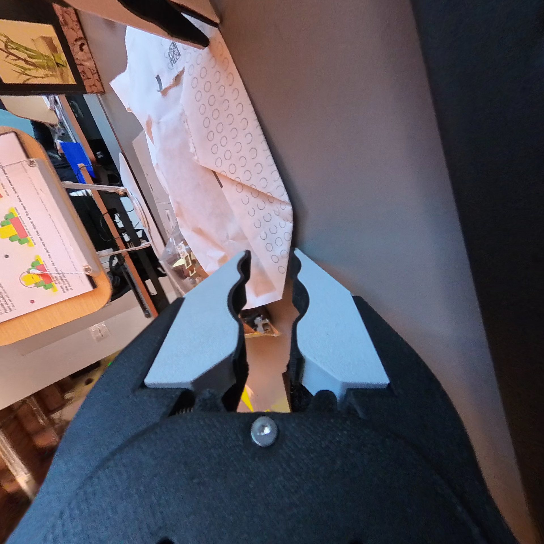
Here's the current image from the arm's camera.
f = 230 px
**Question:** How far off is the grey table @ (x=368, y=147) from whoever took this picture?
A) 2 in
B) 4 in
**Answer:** B) 4 in

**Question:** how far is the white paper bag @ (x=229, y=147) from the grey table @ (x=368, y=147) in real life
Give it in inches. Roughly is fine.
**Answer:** 3 in.

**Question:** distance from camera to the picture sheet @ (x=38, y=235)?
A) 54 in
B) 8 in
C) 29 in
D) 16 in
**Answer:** D) 16 in

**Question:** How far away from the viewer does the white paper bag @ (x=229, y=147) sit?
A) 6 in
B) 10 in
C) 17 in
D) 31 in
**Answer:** A) 6 in

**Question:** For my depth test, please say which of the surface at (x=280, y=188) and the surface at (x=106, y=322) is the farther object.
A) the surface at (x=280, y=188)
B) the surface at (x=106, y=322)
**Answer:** B) the surface at (x=106, y=322)

